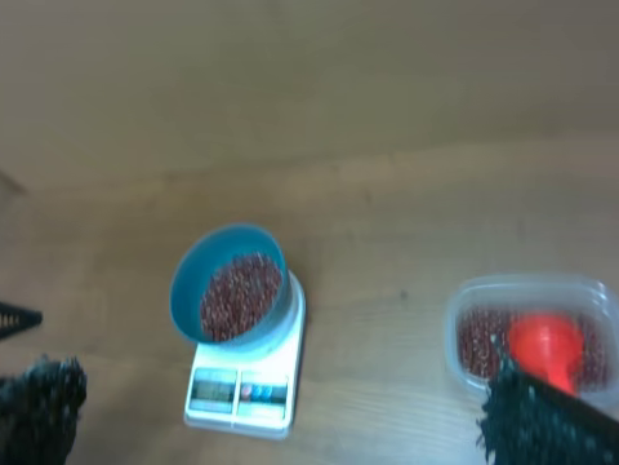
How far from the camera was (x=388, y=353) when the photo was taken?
0.53 m

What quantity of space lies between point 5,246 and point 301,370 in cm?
80.6

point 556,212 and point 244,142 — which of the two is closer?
point 556,212

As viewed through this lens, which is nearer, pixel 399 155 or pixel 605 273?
pixel 605 273

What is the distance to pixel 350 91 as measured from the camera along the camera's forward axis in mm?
604

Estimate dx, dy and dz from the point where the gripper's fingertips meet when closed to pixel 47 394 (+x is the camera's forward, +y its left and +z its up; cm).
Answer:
(-1.6, 4.6, 0.3)

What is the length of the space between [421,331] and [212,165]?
496mm

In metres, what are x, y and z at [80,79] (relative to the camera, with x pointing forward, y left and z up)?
(0.662, 0.375, 0.250)

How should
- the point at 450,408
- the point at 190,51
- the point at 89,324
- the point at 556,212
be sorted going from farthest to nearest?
the point at 89,324 → the point at 190,51 → the point at 556,212 → the point at 450,408

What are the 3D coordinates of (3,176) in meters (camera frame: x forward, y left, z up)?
(0.967, 0.740, 0.136)

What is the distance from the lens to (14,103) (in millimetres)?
736

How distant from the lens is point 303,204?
27.45 inches

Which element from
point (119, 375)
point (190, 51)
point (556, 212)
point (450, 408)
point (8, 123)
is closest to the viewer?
point (450, 408)

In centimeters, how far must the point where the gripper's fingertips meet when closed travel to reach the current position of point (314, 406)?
46.3

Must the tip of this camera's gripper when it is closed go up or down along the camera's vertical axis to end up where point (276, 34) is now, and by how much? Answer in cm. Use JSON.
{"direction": "up", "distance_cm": 29.4}

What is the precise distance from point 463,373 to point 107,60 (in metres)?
0.64

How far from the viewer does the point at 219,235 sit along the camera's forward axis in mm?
584

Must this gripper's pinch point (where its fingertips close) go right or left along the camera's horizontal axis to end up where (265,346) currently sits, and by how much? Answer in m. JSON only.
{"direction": "left", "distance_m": 0.054}

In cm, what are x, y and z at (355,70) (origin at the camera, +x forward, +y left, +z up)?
(57.3, -6.2, 22.1)

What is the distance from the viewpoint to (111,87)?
0.67m

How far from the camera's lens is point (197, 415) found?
21.61 inches

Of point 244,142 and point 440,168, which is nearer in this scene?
point 440,168

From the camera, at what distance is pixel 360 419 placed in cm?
49.6

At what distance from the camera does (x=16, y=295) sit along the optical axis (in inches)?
32.54

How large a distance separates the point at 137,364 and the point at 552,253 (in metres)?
0.60

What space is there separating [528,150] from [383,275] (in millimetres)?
275

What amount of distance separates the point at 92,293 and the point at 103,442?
0.27m
